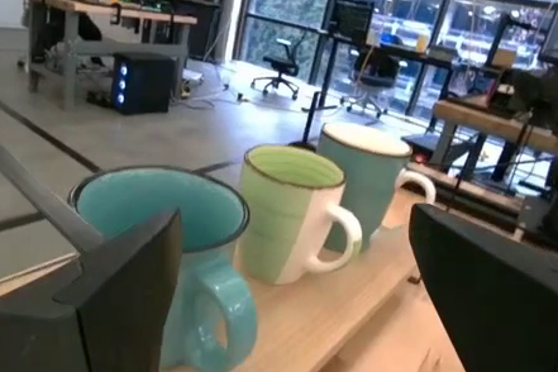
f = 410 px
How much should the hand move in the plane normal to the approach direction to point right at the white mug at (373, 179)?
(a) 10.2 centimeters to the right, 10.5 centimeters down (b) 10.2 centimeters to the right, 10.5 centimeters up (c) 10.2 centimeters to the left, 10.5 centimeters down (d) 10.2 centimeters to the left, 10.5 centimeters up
a
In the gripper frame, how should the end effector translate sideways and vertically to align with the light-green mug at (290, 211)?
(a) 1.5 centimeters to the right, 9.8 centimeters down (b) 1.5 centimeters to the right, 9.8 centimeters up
a
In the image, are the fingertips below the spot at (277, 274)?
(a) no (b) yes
a
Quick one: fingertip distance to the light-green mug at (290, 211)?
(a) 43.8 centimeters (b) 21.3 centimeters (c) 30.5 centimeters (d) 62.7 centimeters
b
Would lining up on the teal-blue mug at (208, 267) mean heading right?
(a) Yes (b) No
b
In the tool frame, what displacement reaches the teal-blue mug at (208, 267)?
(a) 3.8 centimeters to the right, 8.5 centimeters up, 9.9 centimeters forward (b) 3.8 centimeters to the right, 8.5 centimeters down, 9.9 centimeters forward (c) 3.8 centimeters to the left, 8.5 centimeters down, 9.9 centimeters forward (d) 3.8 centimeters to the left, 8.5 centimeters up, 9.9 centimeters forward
c
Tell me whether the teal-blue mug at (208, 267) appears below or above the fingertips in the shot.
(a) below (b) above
a
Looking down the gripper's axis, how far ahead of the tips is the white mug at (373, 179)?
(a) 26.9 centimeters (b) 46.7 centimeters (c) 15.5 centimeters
a
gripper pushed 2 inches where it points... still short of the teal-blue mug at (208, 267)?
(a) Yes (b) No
a
